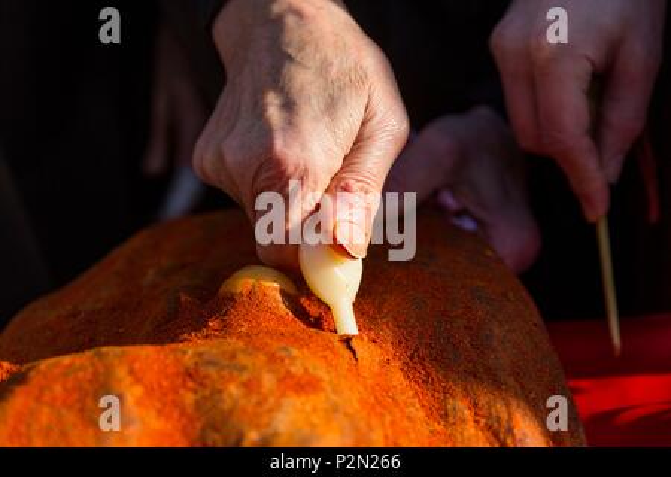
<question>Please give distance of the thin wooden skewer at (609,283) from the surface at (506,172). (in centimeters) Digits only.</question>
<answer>10.5</answer>
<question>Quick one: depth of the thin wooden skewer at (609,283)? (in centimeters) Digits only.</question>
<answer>73.0</answer>
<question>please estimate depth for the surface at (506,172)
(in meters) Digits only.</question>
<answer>0.801</answer>
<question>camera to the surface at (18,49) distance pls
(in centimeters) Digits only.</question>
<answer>101.9</answer>
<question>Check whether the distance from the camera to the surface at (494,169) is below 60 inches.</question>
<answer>yes</answer>
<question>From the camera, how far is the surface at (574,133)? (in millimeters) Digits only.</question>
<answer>722</answer>
